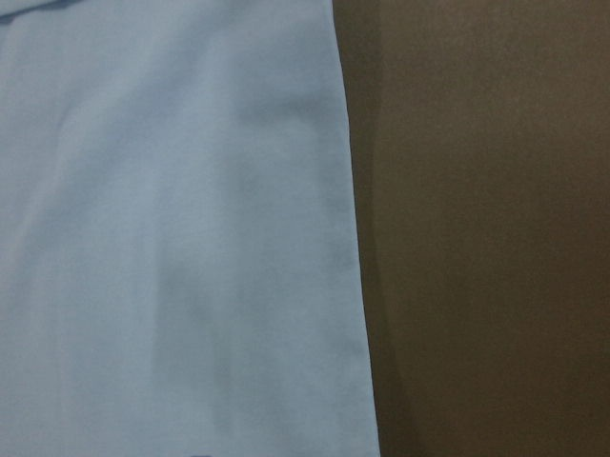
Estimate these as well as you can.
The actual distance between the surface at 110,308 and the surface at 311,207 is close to 0.106 m.
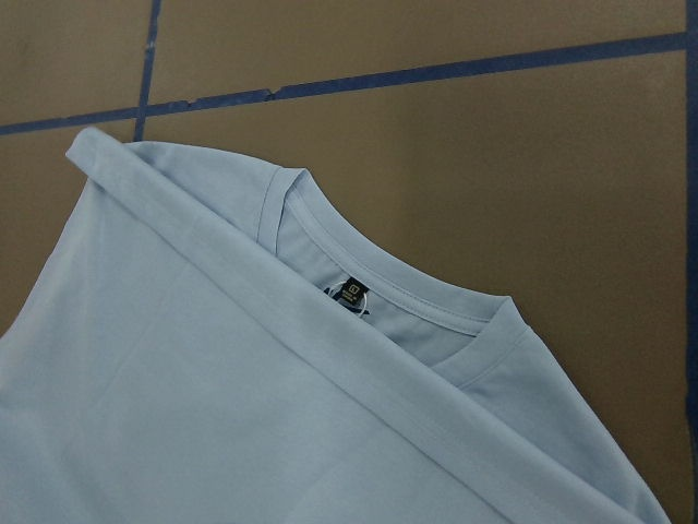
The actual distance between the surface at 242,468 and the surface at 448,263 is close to 0.188 m.
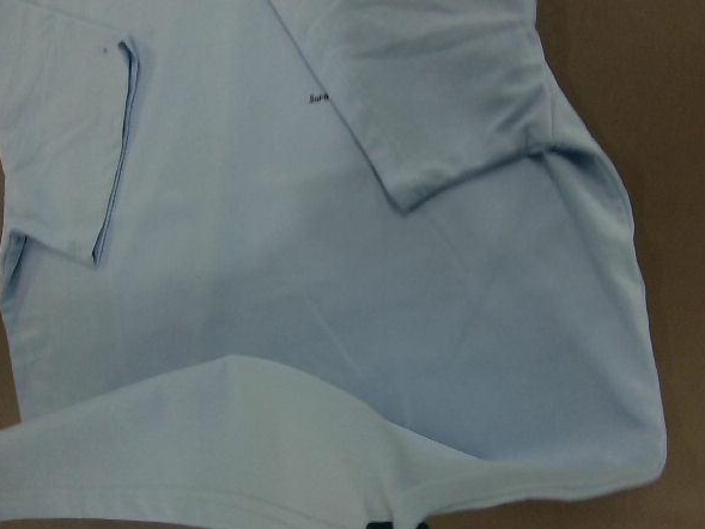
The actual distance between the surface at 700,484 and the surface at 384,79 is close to 0.280 m.
